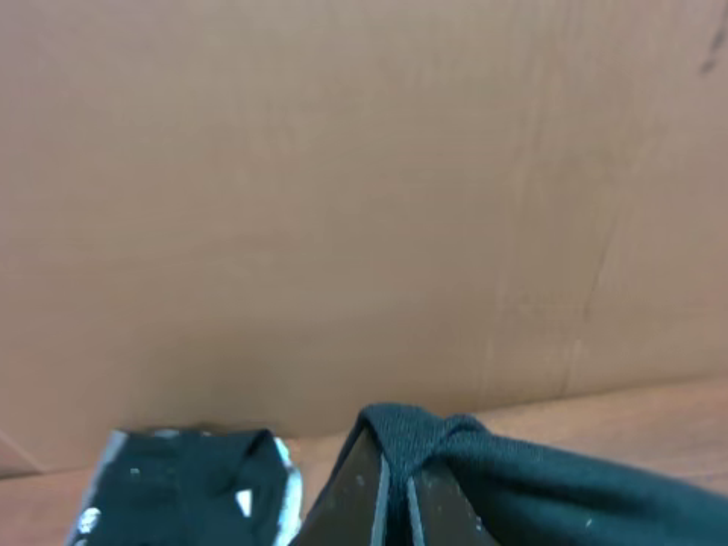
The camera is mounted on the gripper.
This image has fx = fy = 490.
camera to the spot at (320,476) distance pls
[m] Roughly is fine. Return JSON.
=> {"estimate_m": 0.73}
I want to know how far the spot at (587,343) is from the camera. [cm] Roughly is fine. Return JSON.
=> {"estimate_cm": 71}
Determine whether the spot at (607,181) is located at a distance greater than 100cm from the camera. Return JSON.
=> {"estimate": false}
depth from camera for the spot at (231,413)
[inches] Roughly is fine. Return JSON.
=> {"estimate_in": 28}
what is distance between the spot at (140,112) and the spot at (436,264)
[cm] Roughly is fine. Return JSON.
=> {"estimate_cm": 33}
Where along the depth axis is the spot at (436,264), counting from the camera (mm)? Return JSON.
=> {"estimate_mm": 575}
